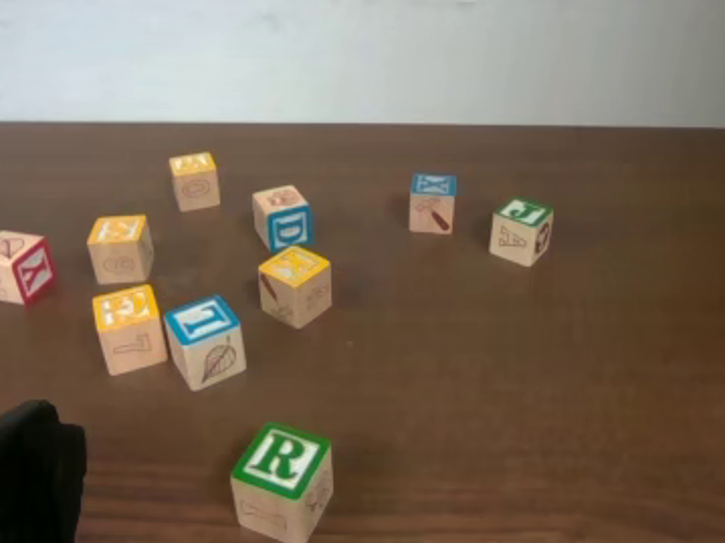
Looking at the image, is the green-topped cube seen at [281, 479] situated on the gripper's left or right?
left
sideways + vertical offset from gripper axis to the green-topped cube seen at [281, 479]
4 centimeters to the left and 13 centimeters down
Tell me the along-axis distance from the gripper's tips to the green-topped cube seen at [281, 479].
11 centimeters
